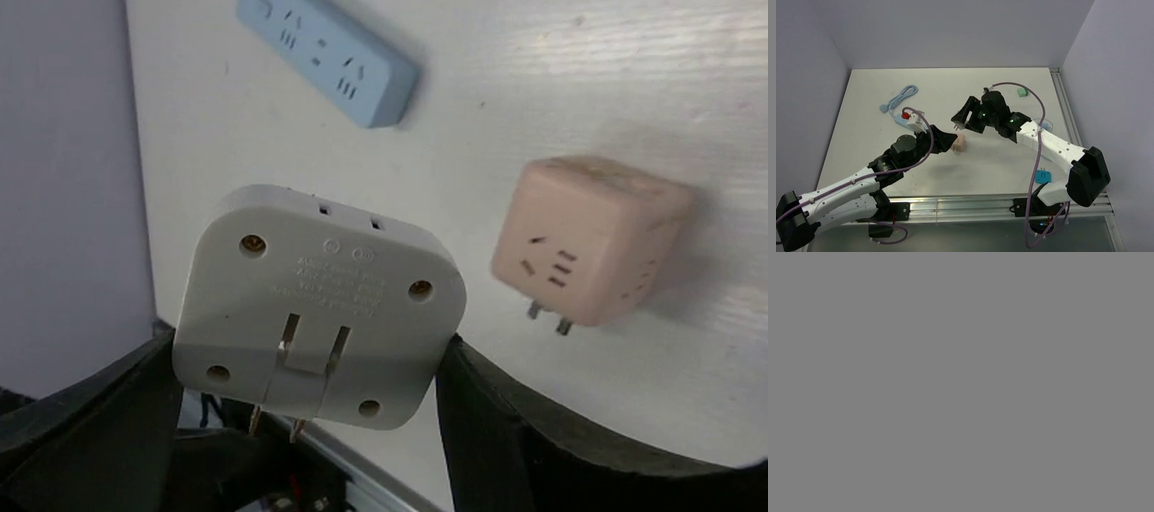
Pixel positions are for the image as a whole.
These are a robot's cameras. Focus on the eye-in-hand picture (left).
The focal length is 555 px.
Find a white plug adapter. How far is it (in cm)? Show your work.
Pixel: (318, 301)
Endpoints: (190, 274), (445, 348)
Apparent size = √((445 − 190)² + (348 − 274)²) = 266 px
Actual size ≈ 6.3 cm
Depth = focal length × actual size ÷ apparent size = 555 × 6.3 ÷ 266 = 13.1 cm
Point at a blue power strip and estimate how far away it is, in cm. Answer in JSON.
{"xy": [325, 60], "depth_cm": 35.7}
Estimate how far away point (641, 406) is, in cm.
27.3
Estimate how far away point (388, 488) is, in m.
0.439
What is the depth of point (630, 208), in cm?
20.7
